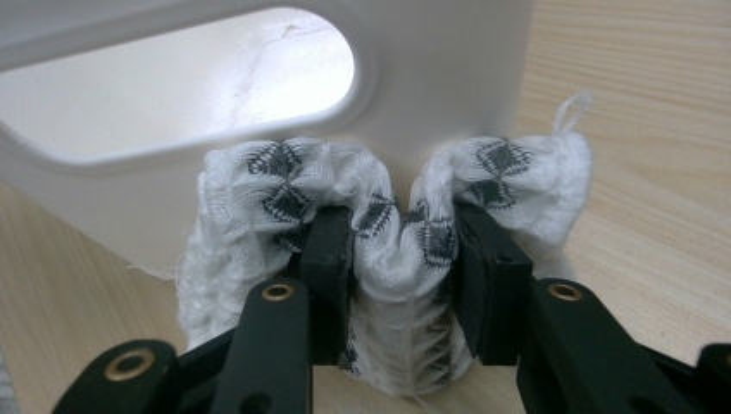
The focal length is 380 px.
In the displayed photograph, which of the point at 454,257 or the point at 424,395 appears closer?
the point at 454,257

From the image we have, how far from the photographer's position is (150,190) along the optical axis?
0.341ft

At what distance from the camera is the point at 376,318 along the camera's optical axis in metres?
0.082

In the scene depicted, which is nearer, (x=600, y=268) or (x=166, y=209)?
(x=166, y=209)

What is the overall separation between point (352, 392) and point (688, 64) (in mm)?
229

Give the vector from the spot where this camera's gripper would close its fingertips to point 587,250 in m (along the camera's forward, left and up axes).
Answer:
(0.030, -0.076, -0.010)

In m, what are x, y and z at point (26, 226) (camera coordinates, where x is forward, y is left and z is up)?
(0.224, 0.204, -0.012)

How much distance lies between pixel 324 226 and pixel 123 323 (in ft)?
0.459

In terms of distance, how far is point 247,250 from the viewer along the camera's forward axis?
0.085 metres

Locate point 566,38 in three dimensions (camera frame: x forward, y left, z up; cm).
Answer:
(22.8, -12.4, 10.3)

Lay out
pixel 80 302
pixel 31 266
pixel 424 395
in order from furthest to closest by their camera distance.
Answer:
pixel 31 266 > pixel 80 302 > pixel 424 395

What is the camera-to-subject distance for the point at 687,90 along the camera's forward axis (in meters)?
0.183

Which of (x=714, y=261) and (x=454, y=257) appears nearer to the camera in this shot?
(x=454, y=257)

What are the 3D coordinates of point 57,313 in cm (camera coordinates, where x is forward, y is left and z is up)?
(17.8, 14.7, -5.1)

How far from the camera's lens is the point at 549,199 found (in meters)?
0.087

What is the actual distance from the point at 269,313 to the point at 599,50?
0.790ft

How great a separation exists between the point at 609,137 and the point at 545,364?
15.3cm

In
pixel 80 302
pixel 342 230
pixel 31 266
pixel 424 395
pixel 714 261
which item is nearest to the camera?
pixel 342 230

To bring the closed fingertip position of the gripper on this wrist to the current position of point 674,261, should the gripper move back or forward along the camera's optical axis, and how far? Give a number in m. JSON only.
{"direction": "forward", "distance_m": 0.021}

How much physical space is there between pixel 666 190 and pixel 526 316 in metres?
0.128

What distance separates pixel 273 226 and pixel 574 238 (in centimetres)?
12.1

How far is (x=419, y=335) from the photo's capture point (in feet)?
0.278

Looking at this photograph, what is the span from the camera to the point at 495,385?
11.9 centimetres

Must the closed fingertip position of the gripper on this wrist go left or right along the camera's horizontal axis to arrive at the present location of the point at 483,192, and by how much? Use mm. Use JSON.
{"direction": "right", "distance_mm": 20}

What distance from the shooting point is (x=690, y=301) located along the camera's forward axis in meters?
0.125

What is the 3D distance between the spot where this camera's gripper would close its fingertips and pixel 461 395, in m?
0.055

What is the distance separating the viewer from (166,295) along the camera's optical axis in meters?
0.171
